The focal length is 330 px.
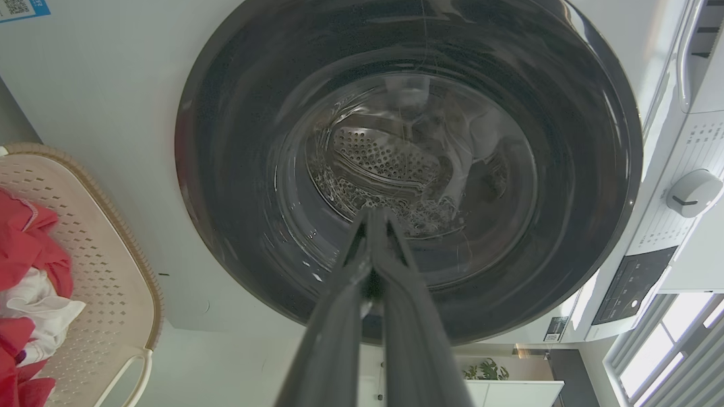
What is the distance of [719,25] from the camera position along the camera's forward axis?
0.26 meters

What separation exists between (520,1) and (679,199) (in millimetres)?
305

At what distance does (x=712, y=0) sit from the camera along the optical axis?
25.0cm

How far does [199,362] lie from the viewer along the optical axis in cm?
77.7

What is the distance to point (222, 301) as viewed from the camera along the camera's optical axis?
1.649 ft

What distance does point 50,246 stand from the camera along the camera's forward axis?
1.156ft

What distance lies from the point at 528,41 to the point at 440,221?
20.9 centimetres

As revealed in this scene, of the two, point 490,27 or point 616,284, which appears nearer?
point 490,27

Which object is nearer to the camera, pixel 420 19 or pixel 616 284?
pixel 420 19

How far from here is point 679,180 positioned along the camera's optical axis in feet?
1.15

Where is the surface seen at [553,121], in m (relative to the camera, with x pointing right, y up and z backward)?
(0.166, 0.071, -0.279)

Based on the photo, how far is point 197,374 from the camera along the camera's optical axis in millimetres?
771

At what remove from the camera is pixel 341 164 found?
1.270 ft

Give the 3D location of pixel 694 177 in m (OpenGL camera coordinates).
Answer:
(0.370, 0.029, -0.342)

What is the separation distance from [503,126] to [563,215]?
0.345 feet

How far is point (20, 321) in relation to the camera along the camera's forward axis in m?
0.32

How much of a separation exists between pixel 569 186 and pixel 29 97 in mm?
557

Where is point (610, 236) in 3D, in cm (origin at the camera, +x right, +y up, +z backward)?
(24.4, -3.3, -31.1)

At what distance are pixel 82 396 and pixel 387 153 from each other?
455mm

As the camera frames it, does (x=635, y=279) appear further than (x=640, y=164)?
Yes
